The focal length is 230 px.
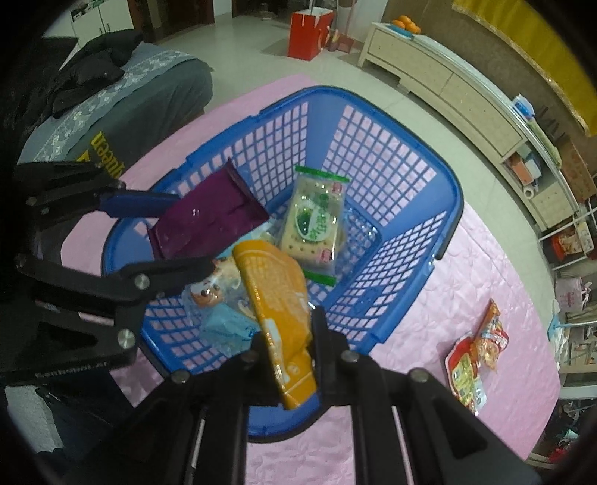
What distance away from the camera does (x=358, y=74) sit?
105.9 cm

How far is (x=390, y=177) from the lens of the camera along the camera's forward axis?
0.686 ft

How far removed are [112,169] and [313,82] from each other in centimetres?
48.8

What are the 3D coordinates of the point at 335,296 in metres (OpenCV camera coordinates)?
(0.038, 0.045, 0.232)

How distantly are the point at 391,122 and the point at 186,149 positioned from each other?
26.5cm

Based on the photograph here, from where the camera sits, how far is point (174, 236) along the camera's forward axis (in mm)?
118

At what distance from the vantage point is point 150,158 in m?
0.263

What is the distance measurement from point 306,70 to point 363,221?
1271 millimetres

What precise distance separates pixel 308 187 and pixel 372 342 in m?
0.165

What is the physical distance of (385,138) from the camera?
19.1cm

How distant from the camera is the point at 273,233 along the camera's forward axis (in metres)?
0.227

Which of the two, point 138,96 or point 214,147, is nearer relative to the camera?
point 214,147

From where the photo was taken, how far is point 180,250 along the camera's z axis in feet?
0.388

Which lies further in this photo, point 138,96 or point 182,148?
point 138,96

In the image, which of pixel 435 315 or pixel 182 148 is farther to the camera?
pixel 182 148

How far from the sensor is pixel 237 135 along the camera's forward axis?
14.8 cm

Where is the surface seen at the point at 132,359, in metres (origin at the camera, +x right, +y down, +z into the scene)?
(-0.056, 0.036, 0.055)
